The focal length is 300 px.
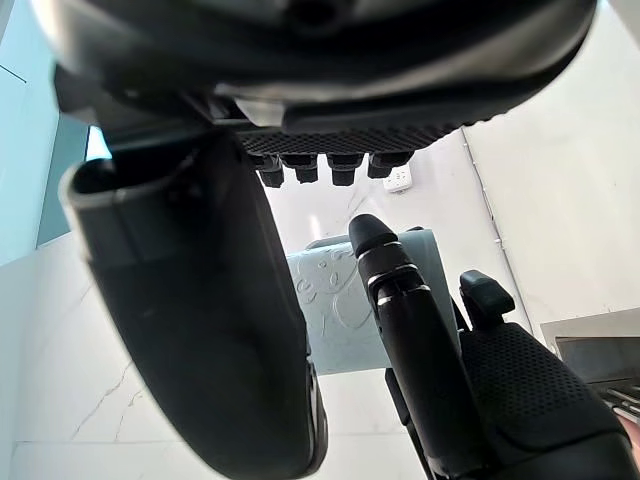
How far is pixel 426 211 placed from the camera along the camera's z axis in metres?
0.757

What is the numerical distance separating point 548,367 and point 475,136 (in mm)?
709

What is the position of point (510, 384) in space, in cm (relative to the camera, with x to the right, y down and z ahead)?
(8.1, 6.2, 13.3)

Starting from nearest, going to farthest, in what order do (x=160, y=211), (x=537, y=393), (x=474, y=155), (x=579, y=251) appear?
(x=160, y=211) → (x=537, y=393) → (x=579, y=251) → (x=474, y=155)

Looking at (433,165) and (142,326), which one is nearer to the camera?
(142,326)

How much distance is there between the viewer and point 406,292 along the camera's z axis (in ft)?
0.360

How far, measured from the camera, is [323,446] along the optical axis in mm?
96

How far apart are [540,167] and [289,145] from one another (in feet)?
2.330

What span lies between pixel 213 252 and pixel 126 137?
2.4 cm

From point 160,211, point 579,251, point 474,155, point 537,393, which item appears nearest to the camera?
point 160,211

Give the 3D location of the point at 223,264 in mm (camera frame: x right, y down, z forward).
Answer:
(-18, 4, 54)

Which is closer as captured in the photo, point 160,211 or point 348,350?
point 160,211

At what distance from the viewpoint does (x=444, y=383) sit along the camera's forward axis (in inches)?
4.01

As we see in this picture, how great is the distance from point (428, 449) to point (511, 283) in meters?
0.652

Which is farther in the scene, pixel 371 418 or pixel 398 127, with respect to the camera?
pixel 371 418

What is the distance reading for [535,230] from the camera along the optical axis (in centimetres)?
60.1

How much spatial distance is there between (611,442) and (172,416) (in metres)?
0.150

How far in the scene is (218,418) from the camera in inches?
2.47

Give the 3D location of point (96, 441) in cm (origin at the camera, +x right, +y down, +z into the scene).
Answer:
(-74.7, 63.9, 96.8)

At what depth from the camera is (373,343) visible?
14.9 cm

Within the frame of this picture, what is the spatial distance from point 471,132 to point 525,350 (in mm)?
707

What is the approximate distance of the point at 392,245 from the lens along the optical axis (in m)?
0.125

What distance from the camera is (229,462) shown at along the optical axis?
69mm
